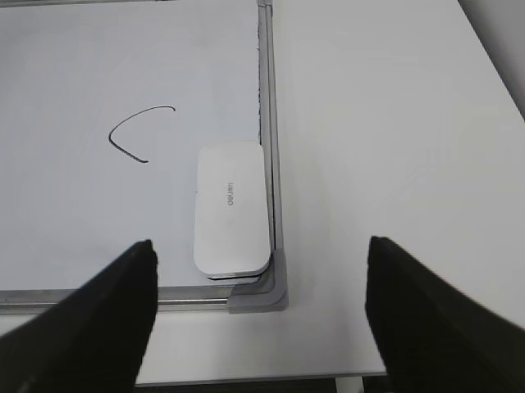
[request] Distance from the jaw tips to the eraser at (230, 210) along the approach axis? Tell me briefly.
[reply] 20.2 centimeters more.
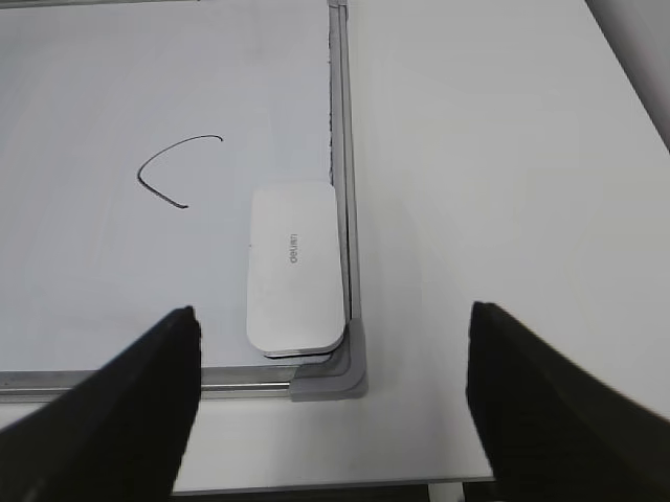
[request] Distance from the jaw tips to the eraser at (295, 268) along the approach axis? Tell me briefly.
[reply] 20.1 centimeters more.
